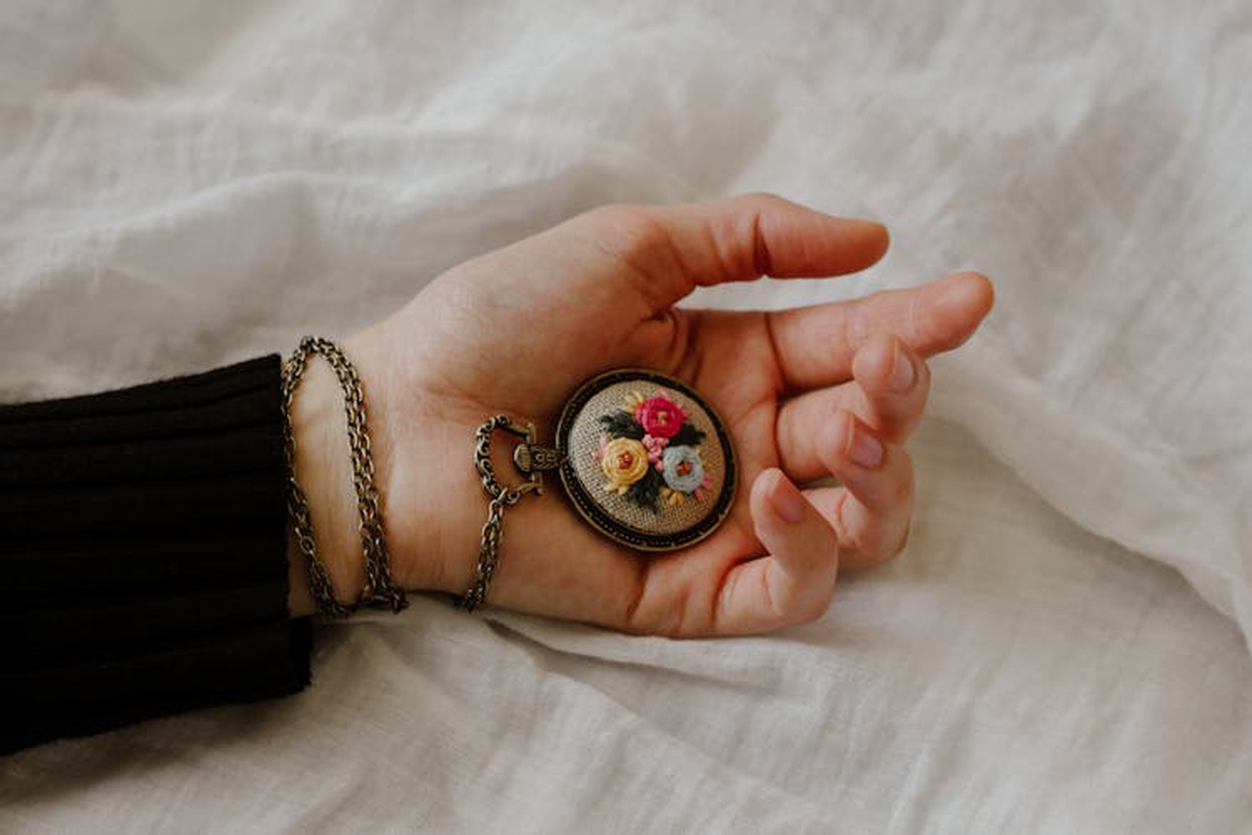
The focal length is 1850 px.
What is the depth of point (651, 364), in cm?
47.7
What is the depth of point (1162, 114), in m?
0.493
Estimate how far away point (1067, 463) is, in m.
0.468
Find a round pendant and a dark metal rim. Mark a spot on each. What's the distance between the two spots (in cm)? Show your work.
Round pendant: pixel (646, 460), depth ≈ 45.3 cm
Dark metal rim: pixel (608, 520), depth ≈ 45.3 cm
Offset across the image ≈ 1.8 cm
Depth offset = 45.3 - 45.3 = 0.0 cm
Distance = √(offset across the image² + depth offset²) = √(1.8² + 0.0²) = 1.8 cm
